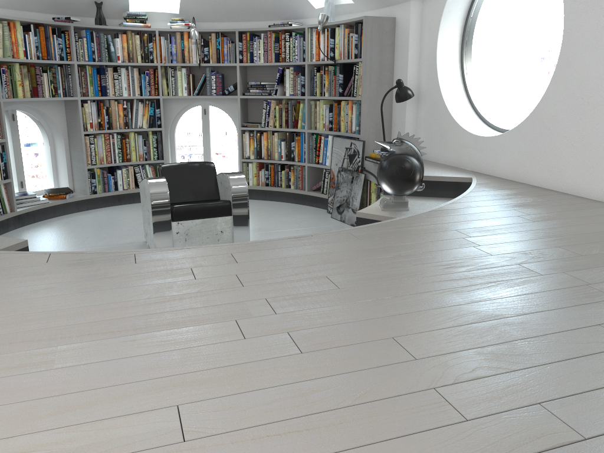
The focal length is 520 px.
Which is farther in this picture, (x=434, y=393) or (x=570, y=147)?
(x=570, y=147)

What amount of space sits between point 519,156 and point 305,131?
275 cm

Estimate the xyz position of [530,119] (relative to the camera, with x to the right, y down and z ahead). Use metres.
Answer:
(1.64, -0.66, 3.75)

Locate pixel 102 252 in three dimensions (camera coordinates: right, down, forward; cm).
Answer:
(-87, 18, 227)

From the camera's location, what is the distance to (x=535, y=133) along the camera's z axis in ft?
12.2

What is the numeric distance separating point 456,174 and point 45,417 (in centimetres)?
369

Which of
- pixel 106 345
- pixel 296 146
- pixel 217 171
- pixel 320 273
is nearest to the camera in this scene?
pixel 106 345

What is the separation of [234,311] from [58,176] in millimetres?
5329

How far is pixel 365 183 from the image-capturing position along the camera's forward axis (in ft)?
17.7

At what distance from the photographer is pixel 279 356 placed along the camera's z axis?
1.39 m

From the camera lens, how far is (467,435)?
1075mm

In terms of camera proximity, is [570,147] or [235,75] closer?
[570,147]

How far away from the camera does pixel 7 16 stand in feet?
16.4

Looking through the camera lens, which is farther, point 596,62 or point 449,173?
point 449,173

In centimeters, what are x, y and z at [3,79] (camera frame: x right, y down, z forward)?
(-289, -127, 506)

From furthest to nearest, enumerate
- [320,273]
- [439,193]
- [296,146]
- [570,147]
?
1. [296,146]
2. [439,193]
3. [570,147]
4. [320,273]

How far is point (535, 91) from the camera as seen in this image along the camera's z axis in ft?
70.0

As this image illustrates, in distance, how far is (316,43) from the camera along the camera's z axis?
577 centimetres

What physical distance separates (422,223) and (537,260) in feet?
2.27

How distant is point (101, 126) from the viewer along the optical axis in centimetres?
602

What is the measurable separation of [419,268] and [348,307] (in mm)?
485

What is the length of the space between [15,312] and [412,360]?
1238mm

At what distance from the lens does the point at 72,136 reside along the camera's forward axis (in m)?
6.00
